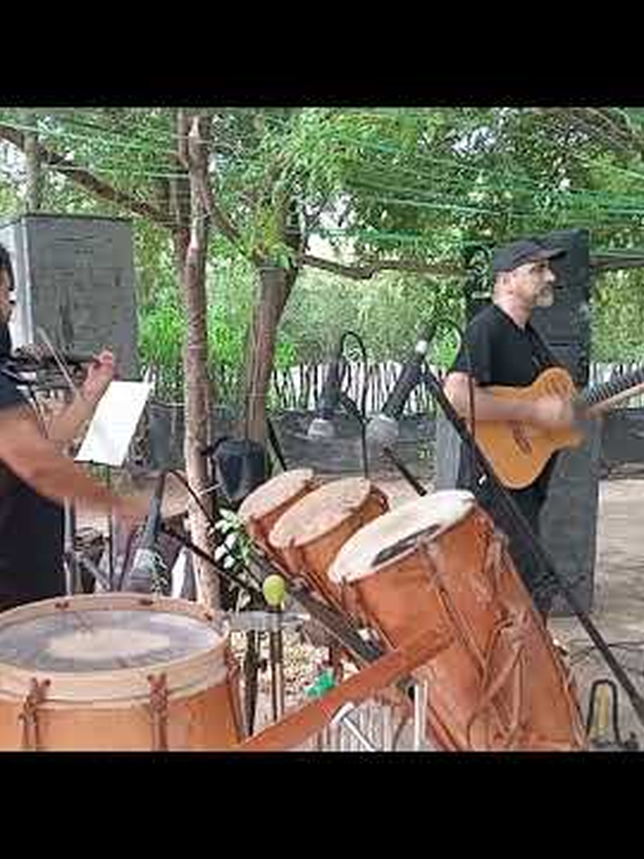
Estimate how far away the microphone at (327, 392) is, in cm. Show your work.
Edge pixels: (341, 333), (320, 439)
True size across the line of sight ≈ 27.2 cm
Apparent size = √((341 - 320)² + (439 - 333)²) = 108 px
Focal length ≈ 960 px
Depth = focal length × true size / apparent size = 960 × 27.2 / 108 = 241.8 cm
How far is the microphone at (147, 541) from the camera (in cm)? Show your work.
Edge pixels: (159, 472), (153, 593)
True size across the line of sight ≈ 35.9 cm
Apparent size = √((159 - 153)² + (593 - 472)²) = 121 px
Depth = focal length × true size / apparent size = 960 × 35.9 / 121 = 284.8 cm
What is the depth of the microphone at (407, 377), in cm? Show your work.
Edge pixels: (428, 320), (376, 449)
True size across the line of sight ≈ 32.4 cm
Apparent size = √((428 - 376)² + (449 - 320)²) = 139 px
Depth = focal length × true size / apparent size = 960 × 32.4 / 139 = 223.8 cm
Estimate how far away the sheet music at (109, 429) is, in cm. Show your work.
Edge pixels: (129, 381), (99, 464)
True size across the line of sight ≈ 25.4 cm
Apparent size = √((129 - 99)² + (464 - 381)²) = 88 px
Depth = focal length × true size / apparent size = 960 × 25.4 / 88 = 277.1 cm
